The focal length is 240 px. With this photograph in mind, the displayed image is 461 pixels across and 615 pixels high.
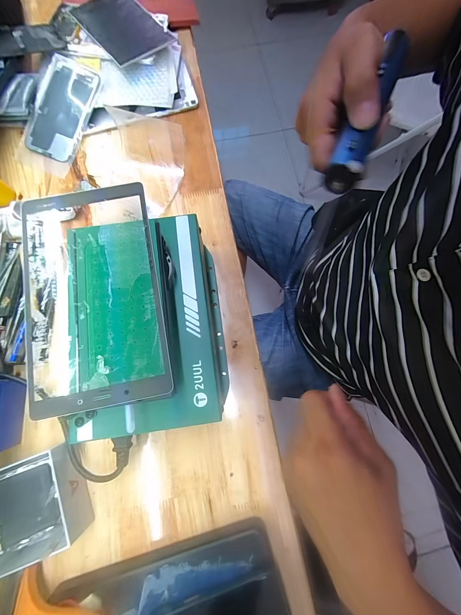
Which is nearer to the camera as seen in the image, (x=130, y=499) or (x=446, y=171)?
(x=446, y=171)

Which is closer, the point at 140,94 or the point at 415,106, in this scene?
the point at 140,94

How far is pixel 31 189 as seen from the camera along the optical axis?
388 mm

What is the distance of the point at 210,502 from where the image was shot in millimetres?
306

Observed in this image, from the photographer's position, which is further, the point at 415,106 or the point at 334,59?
the point at 415,106

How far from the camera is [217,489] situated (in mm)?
310

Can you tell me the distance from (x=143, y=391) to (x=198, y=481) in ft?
0.623

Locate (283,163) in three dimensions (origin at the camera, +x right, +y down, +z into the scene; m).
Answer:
(0.253, -0.689, 1.163)

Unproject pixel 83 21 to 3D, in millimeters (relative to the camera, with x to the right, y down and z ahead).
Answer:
(-249, -486, 413)

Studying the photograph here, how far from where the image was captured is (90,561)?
0.291 metres

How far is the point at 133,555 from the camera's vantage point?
0.292m

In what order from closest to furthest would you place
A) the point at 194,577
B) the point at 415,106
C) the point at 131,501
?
1. the point at 194,577
2. the point at 131,501
3. the point at 415,106

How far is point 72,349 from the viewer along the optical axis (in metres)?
0.212

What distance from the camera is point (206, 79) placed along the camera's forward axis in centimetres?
130.1

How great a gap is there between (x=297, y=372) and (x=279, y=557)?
0.881 ft

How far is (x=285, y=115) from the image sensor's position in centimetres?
147.8

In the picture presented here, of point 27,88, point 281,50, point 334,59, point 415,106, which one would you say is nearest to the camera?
point 334,59

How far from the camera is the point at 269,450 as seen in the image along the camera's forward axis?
0.317m

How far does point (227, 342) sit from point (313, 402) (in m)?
0.169

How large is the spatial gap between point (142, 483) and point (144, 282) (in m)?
0.264

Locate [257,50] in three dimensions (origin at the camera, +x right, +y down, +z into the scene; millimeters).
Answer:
(138, -1323, 1254)

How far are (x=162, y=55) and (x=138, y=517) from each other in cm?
69.7

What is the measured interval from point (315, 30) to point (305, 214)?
4.524 feet
